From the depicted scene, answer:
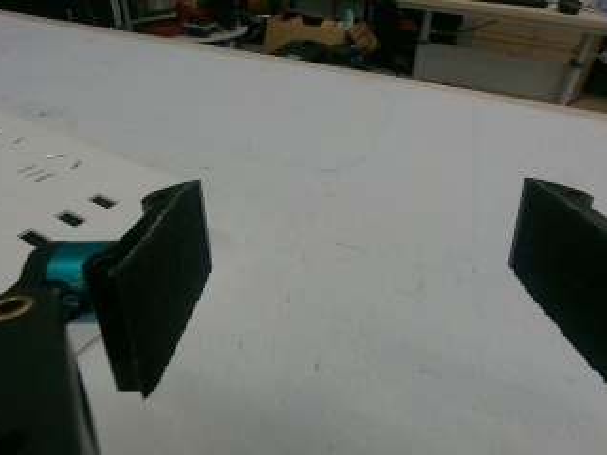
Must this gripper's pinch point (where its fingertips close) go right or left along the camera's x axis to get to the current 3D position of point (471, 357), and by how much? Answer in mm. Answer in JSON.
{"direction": "right", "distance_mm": 48}

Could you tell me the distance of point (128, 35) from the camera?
19.57 inches

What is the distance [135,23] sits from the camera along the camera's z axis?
2.27 meters

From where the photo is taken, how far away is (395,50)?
9.058ft

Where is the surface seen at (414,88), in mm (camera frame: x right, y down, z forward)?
(108, -136, 396)

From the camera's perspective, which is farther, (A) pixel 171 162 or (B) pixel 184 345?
(A) pixel 171 162

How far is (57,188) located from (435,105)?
0.30 m

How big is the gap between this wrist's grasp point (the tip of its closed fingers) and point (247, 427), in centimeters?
6.5

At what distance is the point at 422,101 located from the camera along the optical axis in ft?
1.21

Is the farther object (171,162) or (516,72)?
(516,72)

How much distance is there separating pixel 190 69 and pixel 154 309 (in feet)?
1.23

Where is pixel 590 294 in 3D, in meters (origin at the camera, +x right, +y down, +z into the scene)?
(0.058, 0.014, 0.079)

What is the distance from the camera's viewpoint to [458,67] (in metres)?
1.71

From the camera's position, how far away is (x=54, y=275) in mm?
78

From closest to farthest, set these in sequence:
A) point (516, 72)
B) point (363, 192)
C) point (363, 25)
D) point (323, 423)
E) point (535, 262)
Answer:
1. point (535, 262)
2. point (323, 423)
3. point (363, 192)
4. point (516, 72)
5. point (363, 25)

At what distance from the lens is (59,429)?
0.04 metres

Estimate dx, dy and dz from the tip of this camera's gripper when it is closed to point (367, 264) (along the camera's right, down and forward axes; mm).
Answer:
(14, 9, 79)

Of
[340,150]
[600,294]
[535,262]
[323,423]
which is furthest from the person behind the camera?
[340,150]

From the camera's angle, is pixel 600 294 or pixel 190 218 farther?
pixel 190 218

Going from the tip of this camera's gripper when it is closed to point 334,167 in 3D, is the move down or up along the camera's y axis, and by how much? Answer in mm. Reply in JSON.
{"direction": "up", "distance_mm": 46}

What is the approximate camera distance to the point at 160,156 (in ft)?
0.86

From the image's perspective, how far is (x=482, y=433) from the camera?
128mm

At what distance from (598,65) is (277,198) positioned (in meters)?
2.54

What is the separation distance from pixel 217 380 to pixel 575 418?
0.12m

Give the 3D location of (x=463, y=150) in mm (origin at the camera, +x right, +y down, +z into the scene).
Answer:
(115, -55, 290)

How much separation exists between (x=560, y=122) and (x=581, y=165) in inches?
3.31

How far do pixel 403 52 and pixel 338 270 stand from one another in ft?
9.52
